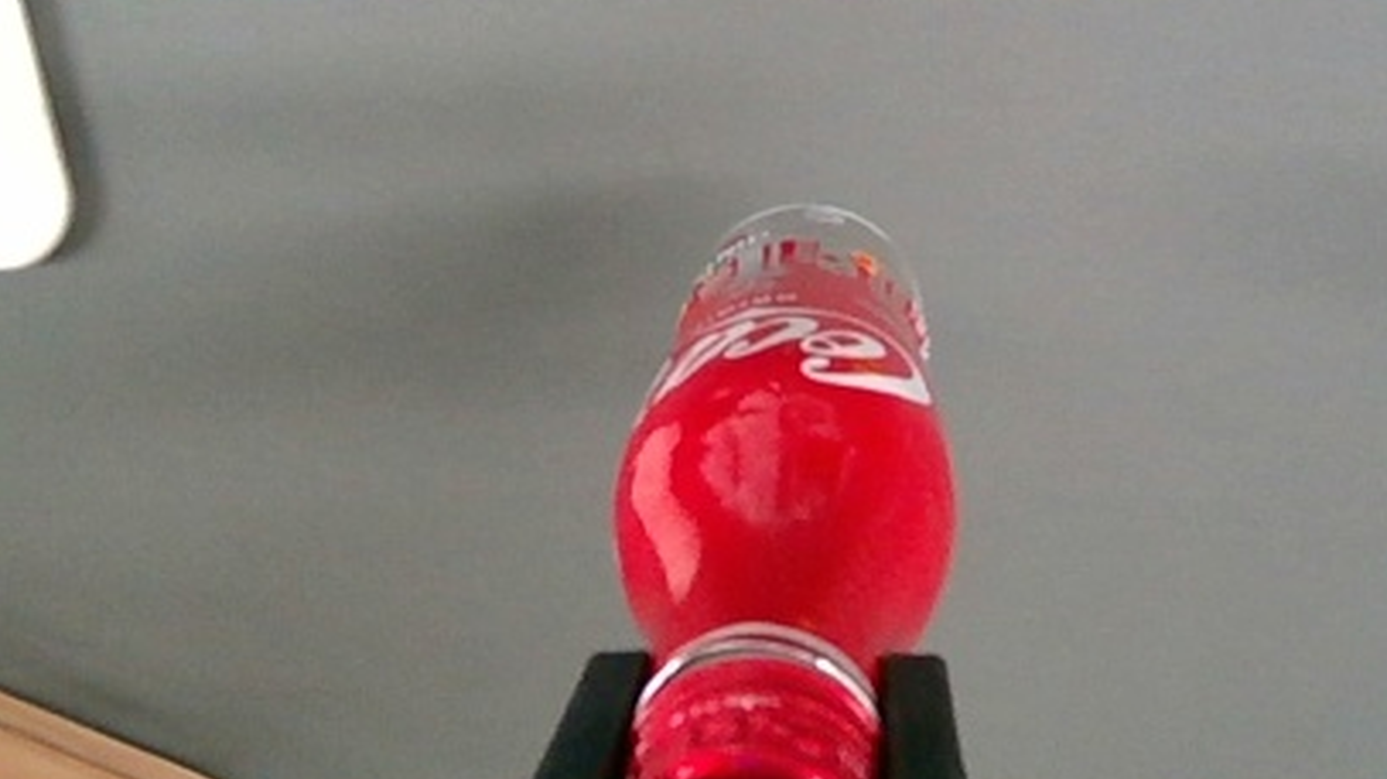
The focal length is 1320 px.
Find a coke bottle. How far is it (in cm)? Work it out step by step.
Position in the image: (784, 514)
Edge pixels: (626, 589), (941, 589)
Apparent size = 941 - 626 = 315 px
Physical size ≈ 4.2 cm
Distance = focal length * physical size / apparent size = 1320 * 4.2 / 315 = 17.6 cm
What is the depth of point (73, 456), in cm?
57.3
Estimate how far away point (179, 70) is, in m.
0.513
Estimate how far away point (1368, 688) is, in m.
0.611
